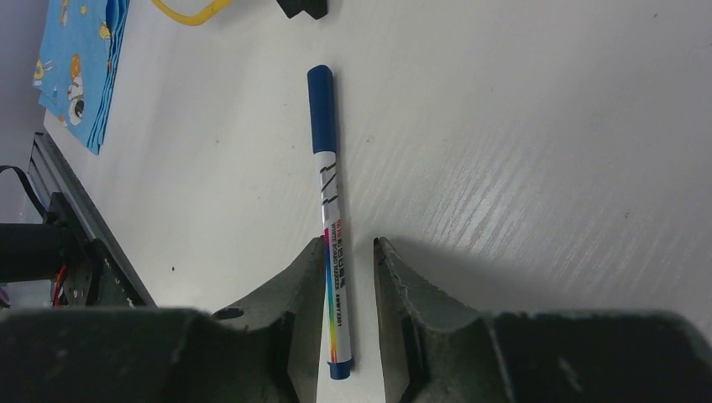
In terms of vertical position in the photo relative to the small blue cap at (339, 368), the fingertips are further up.
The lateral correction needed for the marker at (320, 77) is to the left.
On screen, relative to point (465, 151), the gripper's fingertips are lower.
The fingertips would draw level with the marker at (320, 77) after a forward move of 2.9 inches.
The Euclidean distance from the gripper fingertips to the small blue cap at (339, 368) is 2.2 inches.
